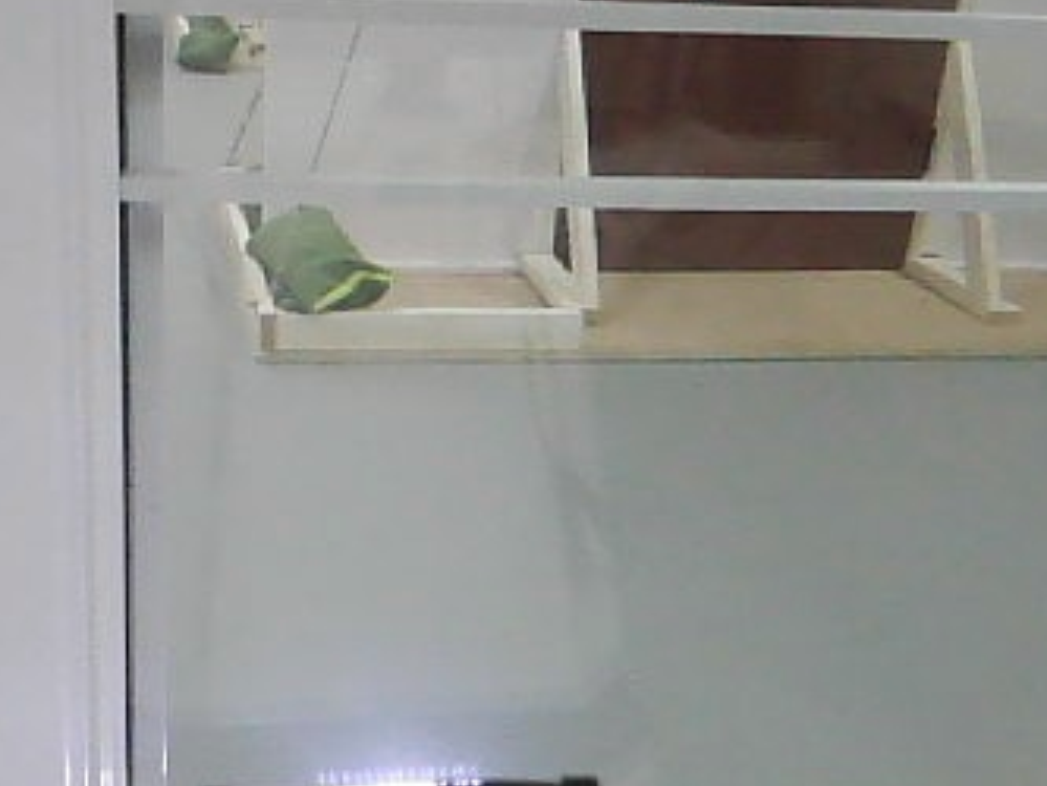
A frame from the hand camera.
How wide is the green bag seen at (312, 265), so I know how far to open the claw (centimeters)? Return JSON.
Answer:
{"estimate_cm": 3.5}
